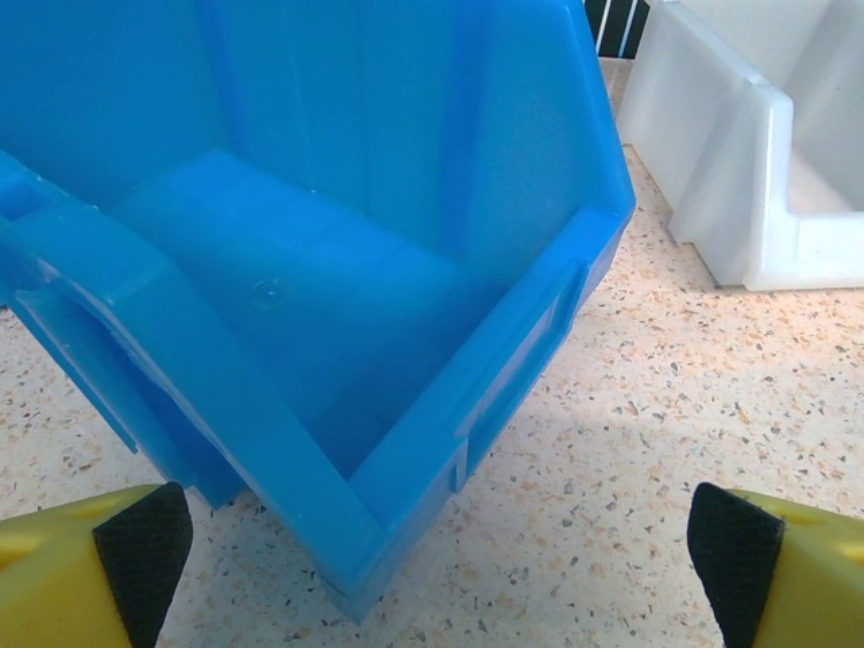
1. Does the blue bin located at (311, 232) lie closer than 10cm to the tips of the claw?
No.
